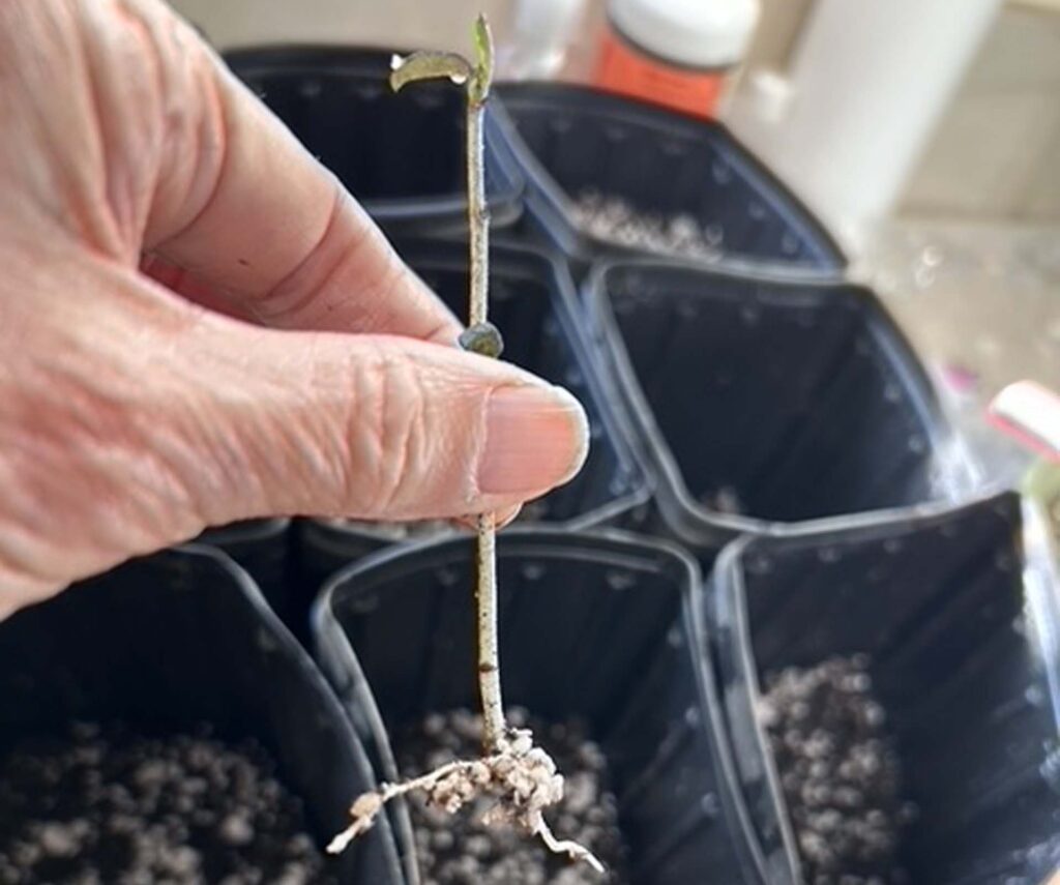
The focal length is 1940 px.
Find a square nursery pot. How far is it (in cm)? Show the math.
Location: (767, 397)
Opposite edges: (589, 321), (974, 483)
Span in pixels = √((974 - 589)² + (483 - 321)²) = 418 px
Actual span ≈ 9.5 cm
Distance from the camera = focal length · actual span / span in pixels = 1940 · 9.5 / 418 = 44.1 cm
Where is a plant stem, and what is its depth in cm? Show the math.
Location: (477, 319)
Opposite edges: (477, 23), (493, 748)
Span in pixels = √((493 - 477)² + (748 - 23)²) = 725 px
Actual span ≈ 9.6 cm
Distance from the camera = focal length · actual span / span in pixels = 1940 · 9.6 / 725 = 25.7 cm
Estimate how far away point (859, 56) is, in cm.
51.4
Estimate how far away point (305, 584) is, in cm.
37.4
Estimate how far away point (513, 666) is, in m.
0.397
